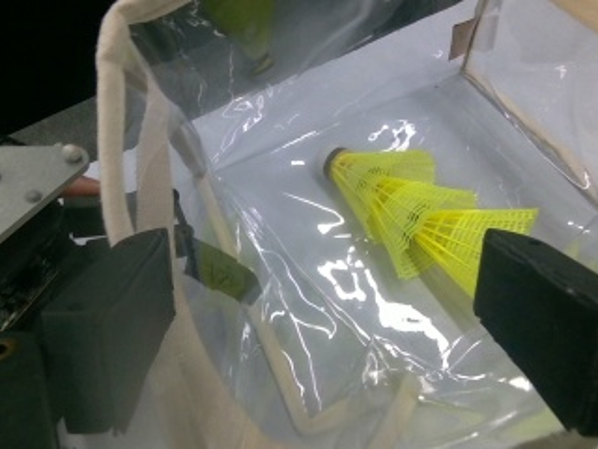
estimated depth of the yellow shuttlecocks located at 415,212 - 9.8 in
the spot at 55,362 z distance from camera - 2.5 in
the spot at 415,163 distance to camera - 10.2 in
